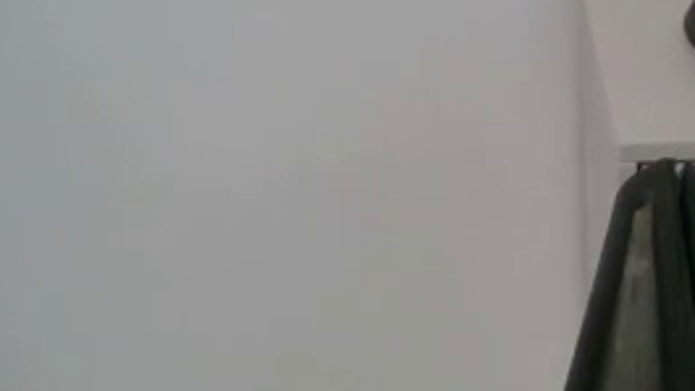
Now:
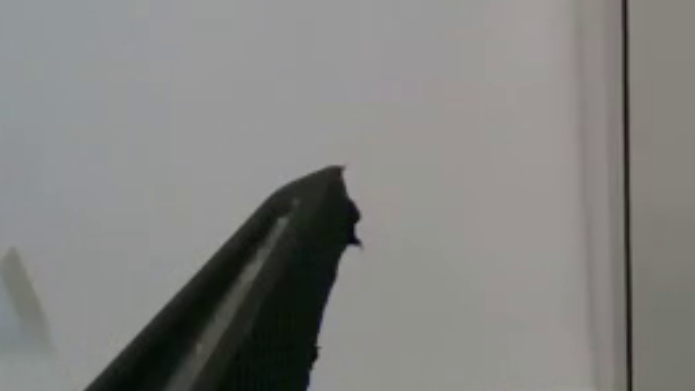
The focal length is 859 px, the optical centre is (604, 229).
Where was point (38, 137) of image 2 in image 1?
[68, 365]
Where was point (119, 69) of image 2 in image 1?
[147, 309]
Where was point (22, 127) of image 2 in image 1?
[53, 357]
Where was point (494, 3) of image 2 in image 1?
[503, 253]
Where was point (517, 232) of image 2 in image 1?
out of view
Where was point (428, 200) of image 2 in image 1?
out of view
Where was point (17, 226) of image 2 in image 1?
out of view
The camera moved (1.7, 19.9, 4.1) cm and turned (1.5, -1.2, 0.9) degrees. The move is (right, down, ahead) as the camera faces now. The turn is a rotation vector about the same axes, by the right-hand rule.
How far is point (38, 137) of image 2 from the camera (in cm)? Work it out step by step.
Match in image 1: (68, 365)
Lens distortion: small
Without the rotation = (68, 365) rotated by (-1.5, 1.2, -0.9) degrees = (93, 394)
Disparity in y = 394 - 137 = 257 px
Pixels from centre = 394 - 229 = 165 px
Depth = (focal length * move down - pixels from centre * move ahead) / disparity = (859 * 19.9 - 165 * 4.1) / 257 = (17094.1 - 676.5) / 257 = 16417.6 / 257 = 63.9 cm
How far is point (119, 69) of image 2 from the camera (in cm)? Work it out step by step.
Match in image 1: (147, 309)
Lens distortion: small
Without the rotation = (147, 309) rotated by (-1.5, 1.2, -0.9) degrees = (170, 338)
Disparity in y = 338 - 69 = 269 px
Pixels from centre = 338 - 229 = 109 px
Depth = (focal length * move down - pixels from centre * move ahead) / disparity = (859 * 19.9 - 109 * 4.1) / 269 = (17094.1 - 446.9) / 269 = 16647.2 / 269 = 61.9 cm
